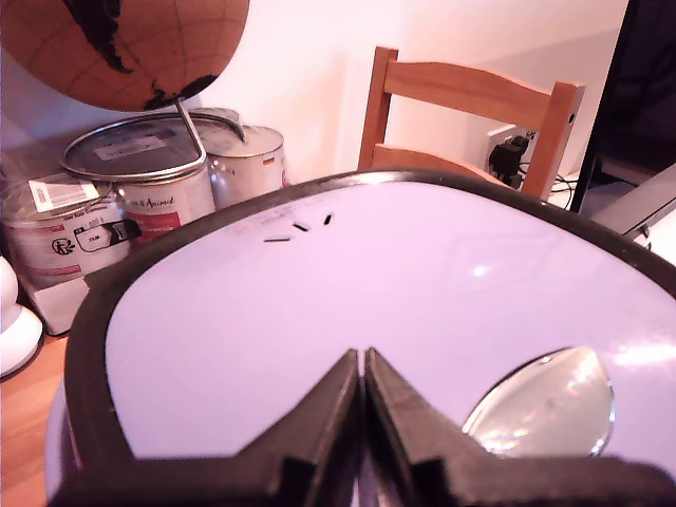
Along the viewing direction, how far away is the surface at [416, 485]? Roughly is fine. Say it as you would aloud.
seven centimetres
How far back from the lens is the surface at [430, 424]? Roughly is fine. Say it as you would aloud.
nine centimetres
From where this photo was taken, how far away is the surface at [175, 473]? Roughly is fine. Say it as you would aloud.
six centimetres
